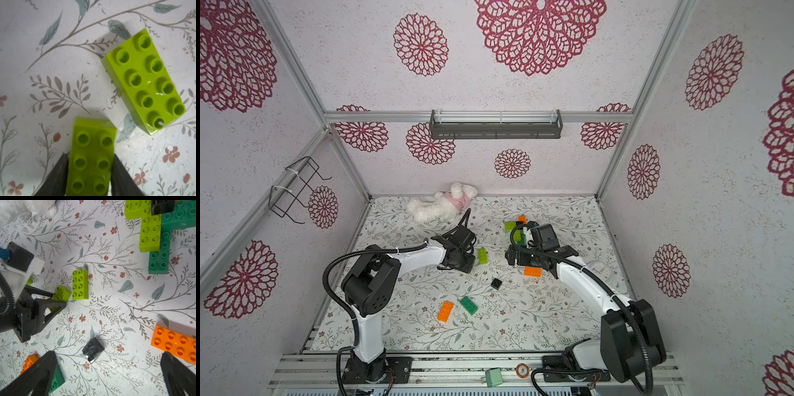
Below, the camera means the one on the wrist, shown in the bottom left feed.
What is the distance that the fingertips are from the held brick at column 61, row 293?
Options: 104mm | 151mm | 217mm | 313mm
217mm
